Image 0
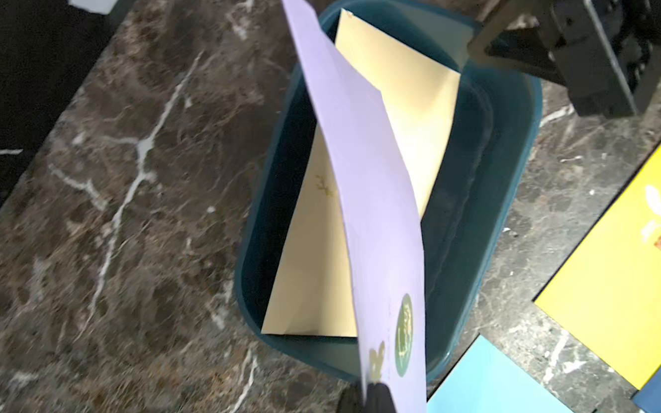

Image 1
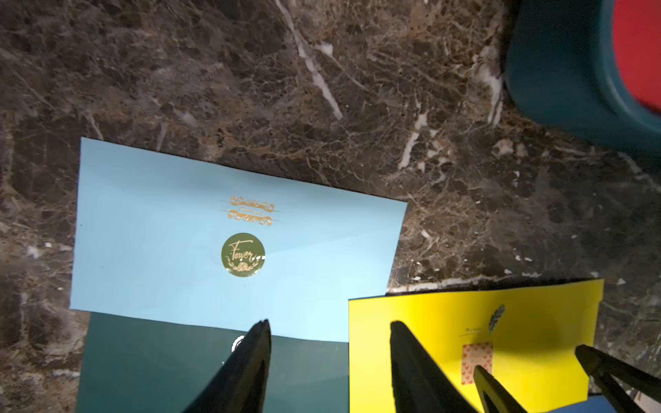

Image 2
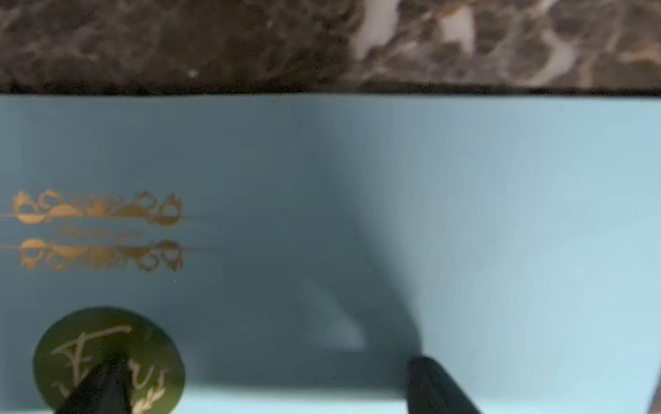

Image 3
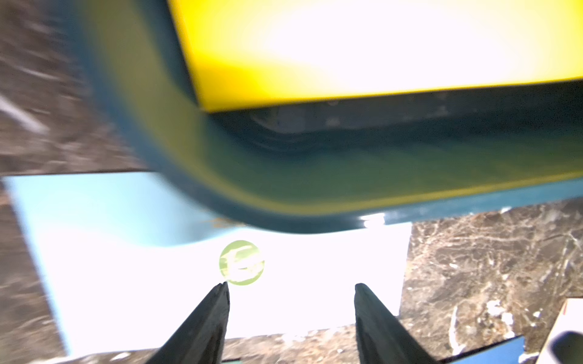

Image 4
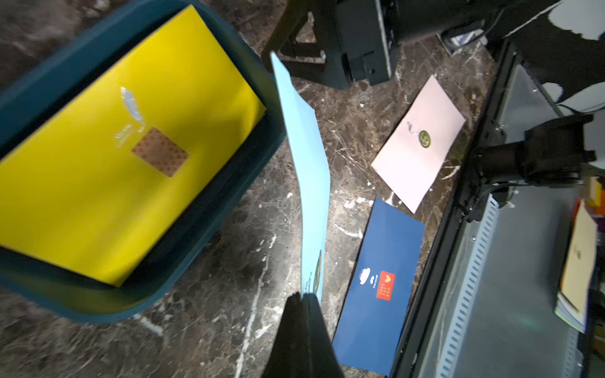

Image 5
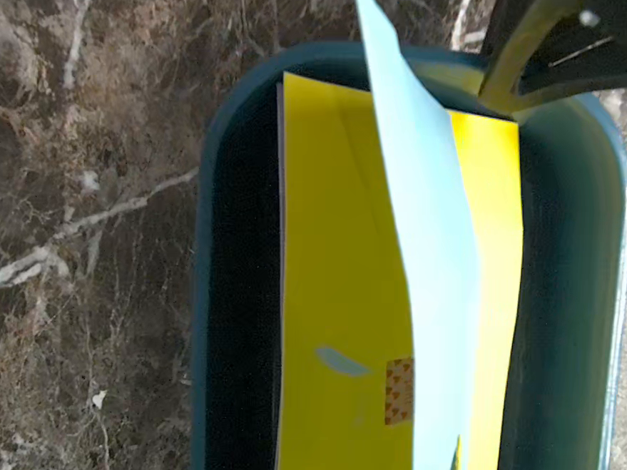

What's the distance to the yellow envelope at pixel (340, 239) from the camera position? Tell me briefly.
Roughly 17.7 centimetres from the viewpoint.

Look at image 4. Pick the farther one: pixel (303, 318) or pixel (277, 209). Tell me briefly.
I'd go with pixel (277, 209).

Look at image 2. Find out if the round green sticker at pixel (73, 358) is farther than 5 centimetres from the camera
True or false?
true

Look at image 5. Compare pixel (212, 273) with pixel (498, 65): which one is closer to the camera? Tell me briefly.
Pixel (498, 65).

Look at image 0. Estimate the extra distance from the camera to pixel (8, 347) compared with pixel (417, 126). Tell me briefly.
By about 11.0 centimetres.

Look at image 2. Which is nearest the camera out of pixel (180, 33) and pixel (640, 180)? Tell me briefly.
Should be pixel (180, 33).

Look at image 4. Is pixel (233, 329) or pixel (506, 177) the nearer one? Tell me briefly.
Pixel (233, 329) is the nearer one.

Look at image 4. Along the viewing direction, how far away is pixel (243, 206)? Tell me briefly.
25.6 centimetres.

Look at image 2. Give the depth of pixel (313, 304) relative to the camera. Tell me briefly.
About 9.5 centimetres from the camera.

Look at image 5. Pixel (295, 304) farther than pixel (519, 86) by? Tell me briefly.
By about 2.6 centimetres.

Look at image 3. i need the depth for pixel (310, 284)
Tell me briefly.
It's about 13.7 centimetres away.

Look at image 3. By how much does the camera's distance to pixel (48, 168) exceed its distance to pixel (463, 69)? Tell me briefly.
About 2.2 centimetres.

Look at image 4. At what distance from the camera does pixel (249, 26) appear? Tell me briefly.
The depth is 27.5 centimetres.

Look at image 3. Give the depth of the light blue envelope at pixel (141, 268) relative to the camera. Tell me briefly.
Roughly 12.0 centimetres.

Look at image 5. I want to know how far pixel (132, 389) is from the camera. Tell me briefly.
About 25.7 centimetres from the camera.

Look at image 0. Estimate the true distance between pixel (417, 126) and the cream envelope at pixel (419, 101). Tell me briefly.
1.7 centimetres or so.

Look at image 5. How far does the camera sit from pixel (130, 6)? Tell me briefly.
Its depth is about 25.3 centimetres.

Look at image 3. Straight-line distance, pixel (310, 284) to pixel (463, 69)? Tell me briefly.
~13.3 centimetres

